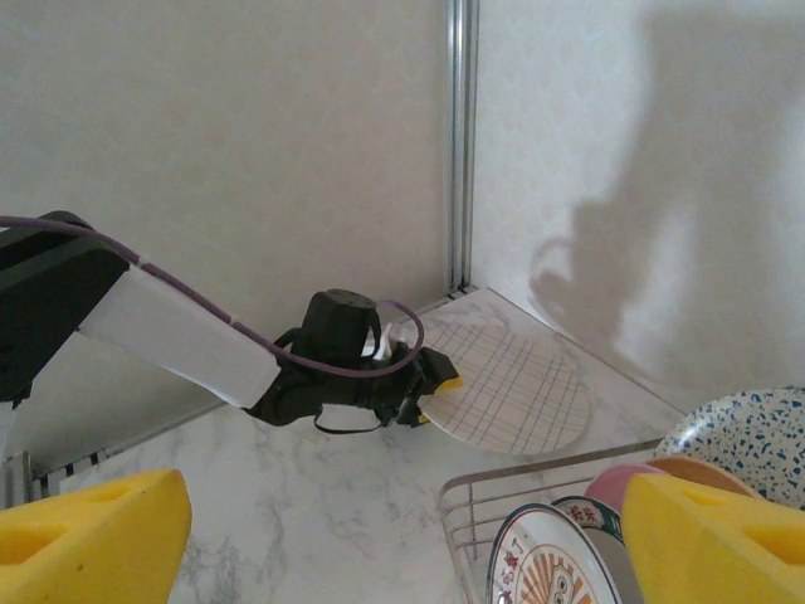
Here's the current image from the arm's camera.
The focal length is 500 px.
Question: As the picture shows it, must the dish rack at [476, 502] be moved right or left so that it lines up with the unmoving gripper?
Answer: Left.

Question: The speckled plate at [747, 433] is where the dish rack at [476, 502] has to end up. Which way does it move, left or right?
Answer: Right.

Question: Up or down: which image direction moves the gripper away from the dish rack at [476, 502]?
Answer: Up.

